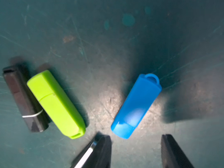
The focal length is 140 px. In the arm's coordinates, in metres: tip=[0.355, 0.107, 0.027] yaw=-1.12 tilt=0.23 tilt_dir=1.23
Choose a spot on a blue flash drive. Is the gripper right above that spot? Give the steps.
Blue flash drive: pixel (136, 106)
Spot straight below the gripper: (136, 133)
Gap right in the image: about -0.001 m
Gap up in the image: about 0.024 m
Image right, in the arm's axes = (cos(yaw), sin(yaw)) = (cos(-1.12), sin(-1.12)) = (0.436, -0.900)
Image up, in the arm's axes = (-sin(yaw), cos(yaw)) = (0.900, 0.436)
Move = gap right * image right + gap up * image up = -0.001 * (0.436, -0.900) + 0.024 * (0.900, 0.436) = (0.021, 0.011) m
New position = tip + move = (0.355, 0.107) + (0.021, 0.011) = (0.376, 0.118) m
Length of the move = sqrt(0.021^2 + 0.011^2) = 0.024 m
Lined up (within 0.02 m)? 0.024 >= 0.02, so no
